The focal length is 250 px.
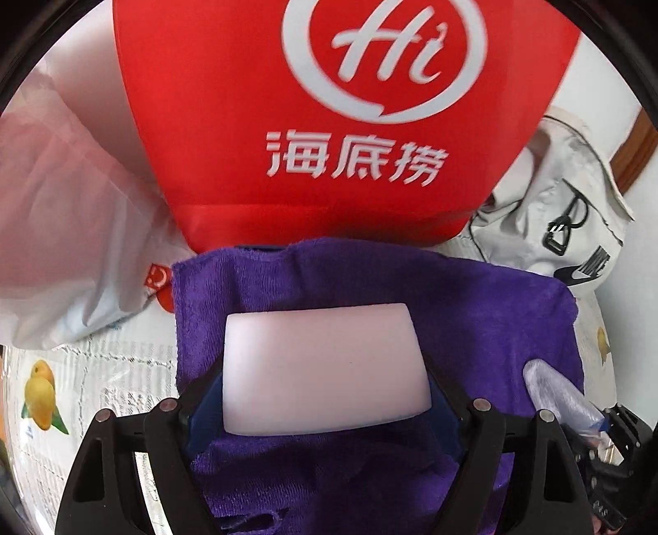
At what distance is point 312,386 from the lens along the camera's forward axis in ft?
0.29

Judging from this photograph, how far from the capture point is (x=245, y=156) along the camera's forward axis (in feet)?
0.35

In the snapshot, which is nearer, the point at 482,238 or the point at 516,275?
the point at 516,275

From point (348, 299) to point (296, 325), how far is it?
0.206ft

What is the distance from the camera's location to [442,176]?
12.9 centimetres

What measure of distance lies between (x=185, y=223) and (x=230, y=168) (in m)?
0.06

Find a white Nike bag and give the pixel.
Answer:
(567, 214)

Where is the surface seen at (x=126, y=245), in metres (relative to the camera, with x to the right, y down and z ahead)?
(-0.126, -0.026, 0.123)

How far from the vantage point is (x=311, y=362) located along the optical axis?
0.306 ft

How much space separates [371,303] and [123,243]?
6.55 inches

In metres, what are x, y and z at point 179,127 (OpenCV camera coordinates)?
(-0.066, -0.072, 0.085)

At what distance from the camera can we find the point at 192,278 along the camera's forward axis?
130 mm

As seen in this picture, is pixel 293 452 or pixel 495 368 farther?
pixel 495 368

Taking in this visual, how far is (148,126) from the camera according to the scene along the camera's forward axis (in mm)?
79

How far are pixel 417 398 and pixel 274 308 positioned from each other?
3.55 inches

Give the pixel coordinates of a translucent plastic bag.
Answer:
(61,230)

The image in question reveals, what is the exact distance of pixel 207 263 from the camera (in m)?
0.13

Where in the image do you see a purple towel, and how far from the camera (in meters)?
(472, 312), 0.186 meters

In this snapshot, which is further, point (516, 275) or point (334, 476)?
point (516, 275)

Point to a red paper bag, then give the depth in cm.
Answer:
(329,123), 9.6 cm

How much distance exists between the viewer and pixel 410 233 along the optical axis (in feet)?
0.58
